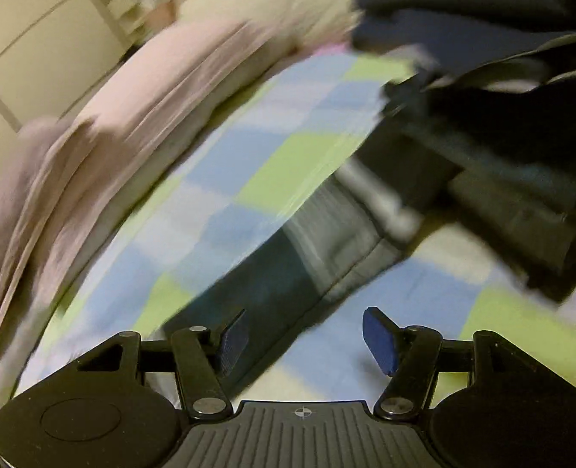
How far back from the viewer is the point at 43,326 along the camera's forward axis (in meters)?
0.460

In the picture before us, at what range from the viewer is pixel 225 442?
0.047m

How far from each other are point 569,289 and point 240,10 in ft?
3.194

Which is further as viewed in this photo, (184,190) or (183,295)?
(184,190)

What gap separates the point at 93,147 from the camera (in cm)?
49.5

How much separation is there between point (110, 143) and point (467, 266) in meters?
0.586

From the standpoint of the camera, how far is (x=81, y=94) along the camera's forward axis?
1415 mm

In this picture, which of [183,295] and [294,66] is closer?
[183,295]

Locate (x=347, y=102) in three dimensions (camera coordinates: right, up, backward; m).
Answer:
(0.087, 0.196, -0.442)

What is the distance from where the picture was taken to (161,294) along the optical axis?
1.173 ft

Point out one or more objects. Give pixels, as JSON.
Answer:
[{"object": "sleeve", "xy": [286, 279]}]

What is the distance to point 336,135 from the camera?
1.308ft

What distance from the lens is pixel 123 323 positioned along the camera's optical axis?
0.357m

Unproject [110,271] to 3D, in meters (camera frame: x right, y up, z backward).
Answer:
(-0.282, -0.059, -0.448)

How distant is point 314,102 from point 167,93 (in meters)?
0.294

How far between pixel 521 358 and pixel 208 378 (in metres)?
0.083

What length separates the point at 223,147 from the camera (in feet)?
1.710

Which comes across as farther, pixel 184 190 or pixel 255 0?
pixel 255 0
